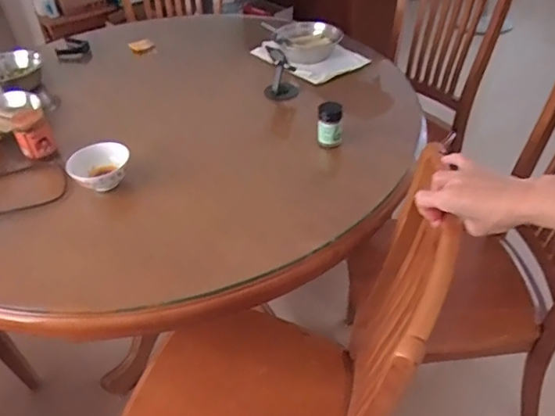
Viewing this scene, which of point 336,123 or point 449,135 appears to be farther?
point 449,135

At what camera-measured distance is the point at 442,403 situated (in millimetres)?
1124

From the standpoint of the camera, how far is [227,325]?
102.4 cm

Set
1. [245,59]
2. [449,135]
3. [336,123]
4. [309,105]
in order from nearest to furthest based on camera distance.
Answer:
[336,123] → [309,105] → [245,59] → [449,135]

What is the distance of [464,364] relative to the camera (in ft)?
3.672

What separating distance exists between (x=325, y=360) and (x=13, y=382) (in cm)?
93.2

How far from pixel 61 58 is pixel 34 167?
58.5 cm

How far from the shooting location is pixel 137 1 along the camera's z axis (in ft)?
6.577

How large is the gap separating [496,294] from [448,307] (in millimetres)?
135

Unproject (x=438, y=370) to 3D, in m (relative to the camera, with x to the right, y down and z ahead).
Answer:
(0.360, 0.362, 1.114)

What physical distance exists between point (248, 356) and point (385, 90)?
765 millimetres

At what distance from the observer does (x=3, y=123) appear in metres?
1.053

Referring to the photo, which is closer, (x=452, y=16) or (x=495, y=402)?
(x=495, y=402)

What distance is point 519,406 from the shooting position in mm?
1182

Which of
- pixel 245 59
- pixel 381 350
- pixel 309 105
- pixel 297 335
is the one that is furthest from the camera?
pixel 245 59

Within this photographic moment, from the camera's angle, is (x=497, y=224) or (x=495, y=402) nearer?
(x=497, y=224)

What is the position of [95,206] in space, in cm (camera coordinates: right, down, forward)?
(-35.6, -0.4, 97.7)

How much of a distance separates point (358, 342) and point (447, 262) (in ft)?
1.477

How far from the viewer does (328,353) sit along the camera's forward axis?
1061mm

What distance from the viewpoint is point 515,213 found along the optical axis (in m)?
0.509

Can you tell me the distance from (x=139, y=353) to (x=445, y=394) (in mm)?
764

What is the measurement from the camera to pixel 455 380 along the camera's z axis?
112.5 centimetres

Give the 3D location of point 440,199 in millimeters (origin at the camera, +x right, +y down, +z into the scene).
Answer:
(186, -9, 569)
